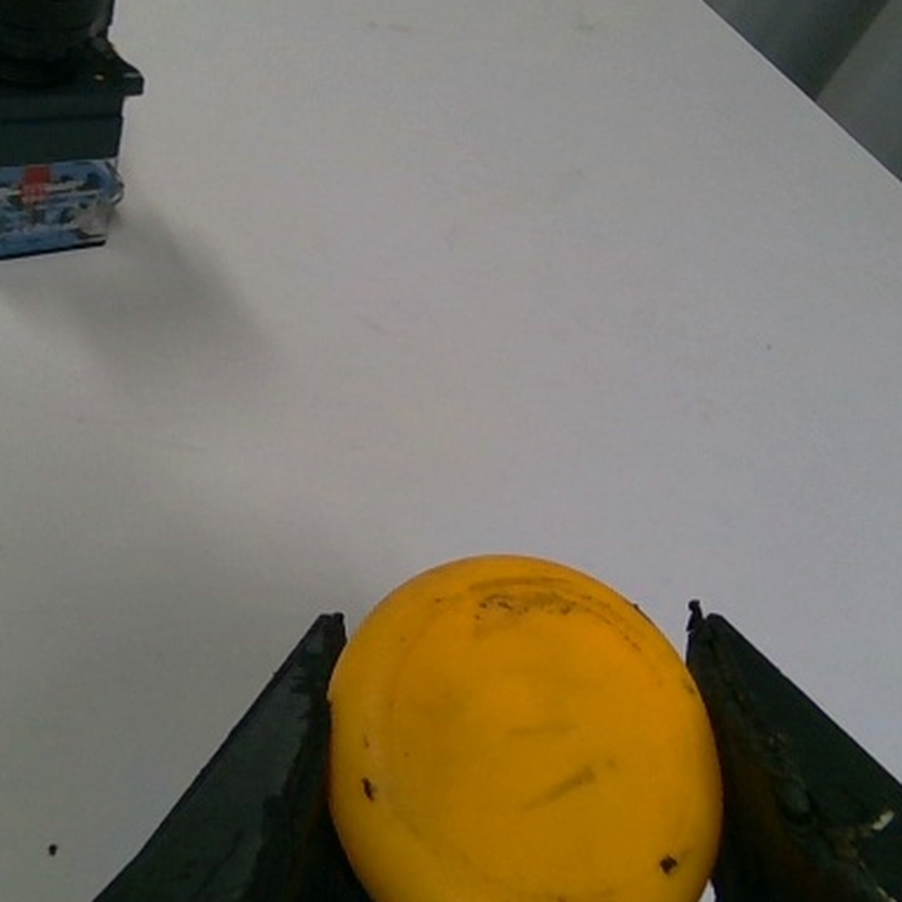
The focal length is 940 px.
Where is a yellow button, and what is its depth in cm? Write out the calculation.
Location: (522, 766)
Opposite edges: (329, 777), (719, 768)
Size in the image = √((719 - 329)² + (777 - 768)²) = 390 px
Actual size ≈ 3.4 cm
Distance = focal length × actual size / size in the image = 940 × 3.4 / 390 = 8.2 cm
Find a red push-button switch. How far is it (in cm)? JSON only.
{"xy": [19, 62], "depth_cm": 16.7}
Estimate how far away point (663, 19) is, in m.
0.432
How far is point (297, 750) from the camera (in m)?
0.076
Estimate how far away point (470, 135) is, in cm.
30.2
